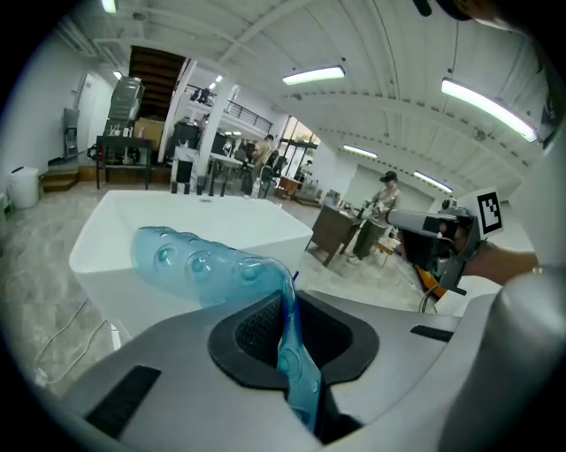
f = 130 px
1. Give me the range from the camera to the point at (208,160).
243.9 cm
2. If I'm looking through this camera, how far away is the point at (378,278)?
199.6 cm
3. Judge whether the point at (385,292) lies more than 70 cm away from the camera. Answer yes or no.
Yes
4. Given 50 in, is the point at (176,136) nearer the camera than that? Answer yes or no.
No
